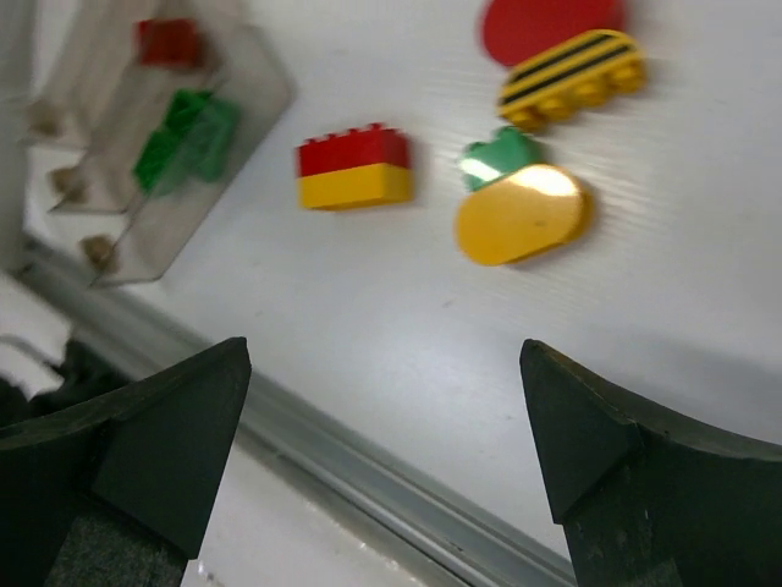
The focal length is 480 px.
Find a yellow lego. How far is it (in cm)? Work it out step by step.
Position in the image: (599, 64)
Endpoints: (555, 47), (580, 107)
Apparent size = sqrt((580 - 555)**2 + (107 - 47)**2) = 65 px
Physical size ~ 2.9 cm
Depth = focal length * physical size / apparent size = 480 * 2.9 / 65 = 21.4 cm
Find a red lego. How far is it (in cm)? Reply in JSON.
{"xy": [375, 143], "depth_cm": 26.4}
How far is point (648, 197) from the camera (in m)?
0.223
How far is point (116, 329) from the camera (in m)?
0.501
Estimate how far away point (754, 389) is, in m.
0.208
